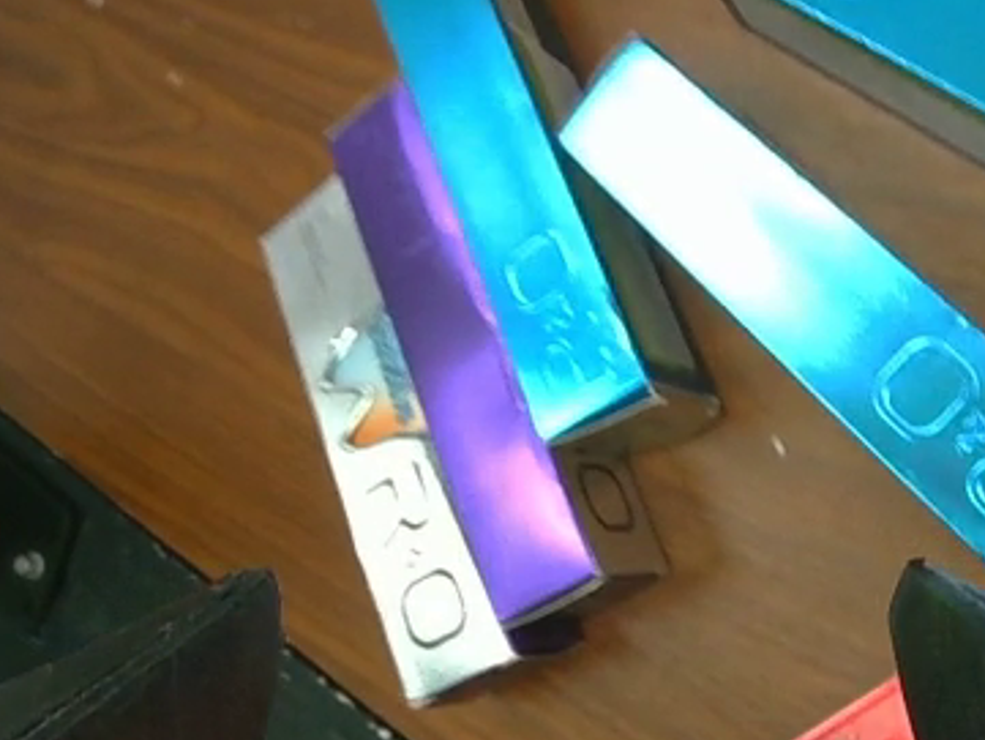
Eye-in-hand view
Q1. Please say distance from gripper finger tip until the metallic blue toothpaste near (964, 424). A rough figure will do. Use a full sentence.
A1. The distance separating the metallic blue toothpaste near (964, 424) from the fingertips is 14 centimeters.

